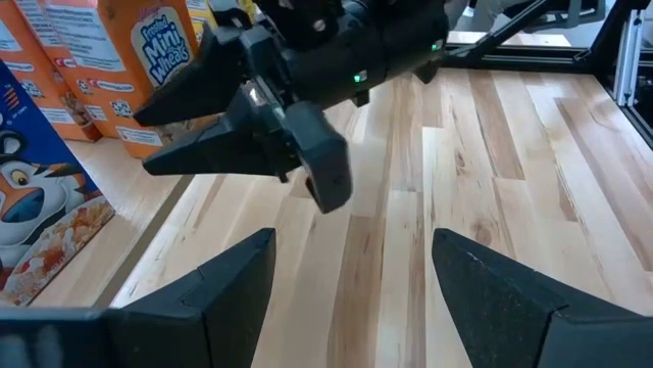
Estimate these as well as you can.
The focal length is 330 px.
If you stretched a string from pixel (280,170) straight to pixel (231,38), how long would it be? (in centimeters) Reply in plain English.
Answer:
About 9.5 cm.
How far into the scene is pixel (188,294), counting from the camera? (in centimeters) Reply in plain English.
Answer:
Maybe 6.3 cm.
Let me know the depth of pixel (280,170). (in centimeters) Reply in plain English.
Answer:
Depth: 19.1 cm.
Is the separation between pixel (613,123) and the camera under 31 cm? Reply YES or NO.
Answer:
NO
Need the closer of pixel (231,38) and pixel (256,204) to the camera. Reply in plain English.
Answer:
The closer one is pixel (231,38).
Say which is nearer to the lens: pixel (532,280) or pixel (569,88). Reply in plain English.
Answer:
The closer one is pixel (532,280).
